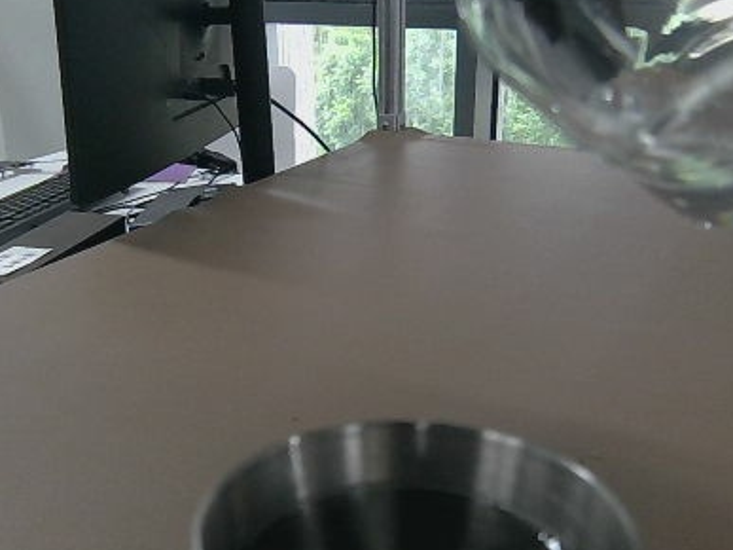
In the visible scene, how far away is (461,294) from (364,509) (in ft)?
2.030

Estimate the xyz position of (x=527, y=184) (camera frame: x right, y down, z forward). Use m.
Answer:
(0.187, -0.105, 1.043)

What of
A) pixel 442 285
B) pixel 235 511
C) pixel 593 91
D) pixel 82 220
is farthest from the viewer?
pixel 82 220

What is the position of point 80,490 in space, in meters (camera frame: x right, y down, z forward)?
(-0.154, 0.116, 0.464)

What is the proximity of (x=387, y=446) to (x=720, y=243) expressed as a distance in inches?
31.53

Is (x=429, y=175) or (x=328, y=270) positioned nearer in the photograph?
(x=328, y=270)

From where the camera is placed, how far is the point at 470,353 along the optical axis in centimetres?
62.4

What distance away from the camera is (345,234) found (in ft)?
2.853

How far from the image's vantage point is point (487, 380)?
23.02 inches

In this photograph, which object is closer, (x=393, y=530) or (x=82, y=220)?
(x=393, y=530)

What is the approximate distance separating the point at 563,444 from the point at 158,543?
0.771 ft

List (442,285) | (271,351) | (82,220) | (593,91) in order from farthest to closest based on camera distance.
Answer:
(82,220)
(442,285)
(271,351)
(593,91)

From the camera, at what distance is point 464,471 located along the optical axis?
0.113 m

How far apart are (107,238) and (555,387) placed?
24.46 inches

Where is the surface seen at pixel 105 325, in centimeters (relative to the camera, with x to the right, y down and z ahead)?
(-20.1, 3.9, 66.7)

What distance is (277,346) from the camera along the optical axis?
633mm

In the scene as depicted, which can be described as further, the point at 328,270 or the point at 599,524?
the point at 328,270

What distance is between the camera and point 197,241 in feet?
2.792

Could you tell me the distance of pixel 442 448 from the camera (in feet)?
0.373

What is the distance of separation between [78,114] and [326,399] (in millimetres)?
434

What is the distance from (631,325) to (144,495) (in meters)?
0.388

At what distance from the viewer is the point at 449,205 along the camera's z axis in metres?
0.968

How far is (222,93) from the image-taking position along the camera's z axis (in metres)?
1.116
